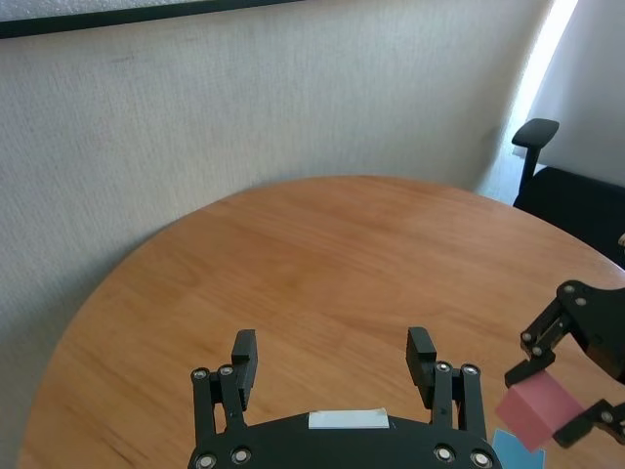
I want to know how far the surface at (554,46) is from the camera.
113.2 centimetres
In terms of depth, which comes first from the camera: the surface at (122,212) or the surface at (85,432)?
the surface at (85,432)
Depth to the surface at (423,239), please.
47.1 centimetres
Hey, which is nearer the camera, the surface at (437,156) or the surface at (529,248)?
the surface at (529,248)
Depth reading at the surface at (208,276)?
43.0 centimetres
